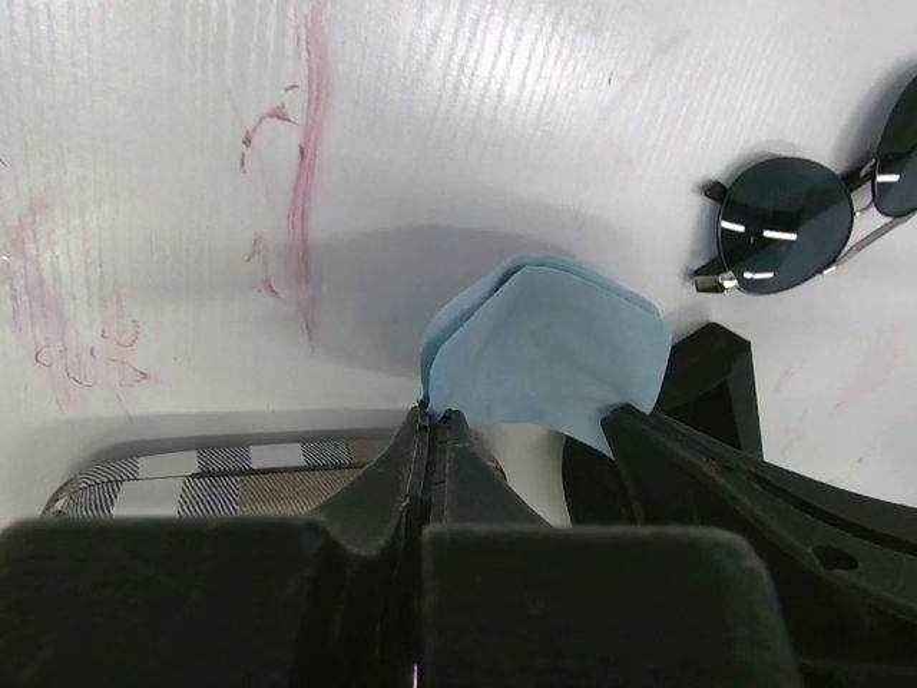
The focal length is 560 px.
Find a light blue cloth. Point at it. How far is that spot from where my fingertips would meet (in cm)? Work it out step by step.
Where the fingertips would meet: at (438, 421), depth ~ 14.9 cm
Light blue cloth: at (546, 343), depth ~ 17.3 cm
Ahead = object depth - fingertip depth = 17.3 - 14.9 = 2.4 cm
Right of the fingertips ~ 3.2 cm
Down from the fingertips ~ -2.1 cm
Straight-line distance = sqrt(ahead**2 + right**2 + down**2) = sqrt(2.4**2 + 3.2**2 + (-2.1)**2) = 4.5 cm
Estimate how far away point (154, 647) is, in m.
0.029
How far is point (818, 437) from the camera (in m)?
0.346
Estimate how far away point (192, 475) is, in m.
0.172
